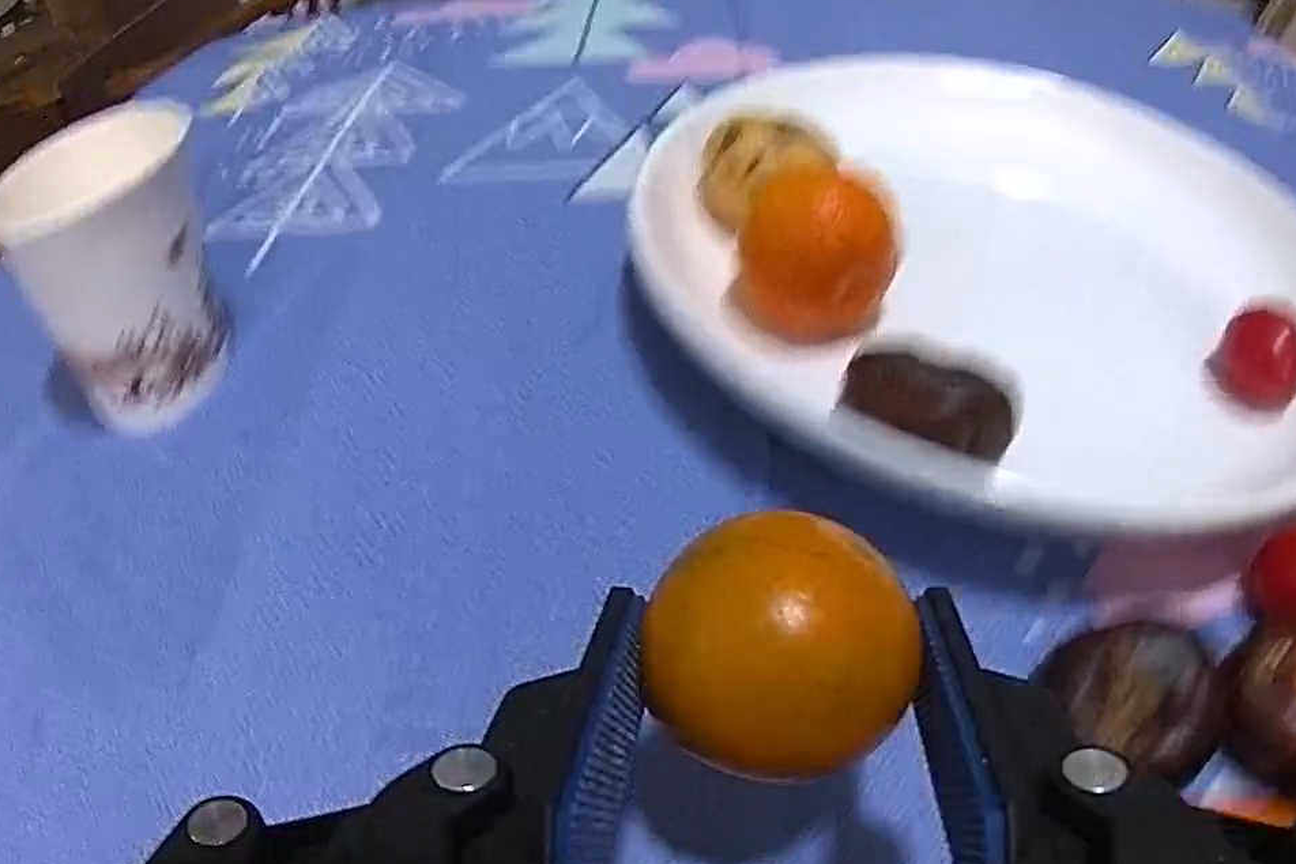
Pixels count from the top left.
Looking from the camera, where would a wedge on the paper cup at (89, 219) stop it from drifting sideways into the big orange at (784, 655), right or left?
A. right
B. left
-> A
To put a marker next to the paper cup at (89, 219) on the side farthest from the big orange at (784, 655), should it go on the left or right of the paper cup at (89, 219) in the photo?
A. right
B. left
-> B
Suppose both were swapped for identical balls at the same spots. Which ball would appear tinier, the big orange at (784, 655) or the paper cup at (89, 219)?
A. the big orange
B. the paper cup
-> B
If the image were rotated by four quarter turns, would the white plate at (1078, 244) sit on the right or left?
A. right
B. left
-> A
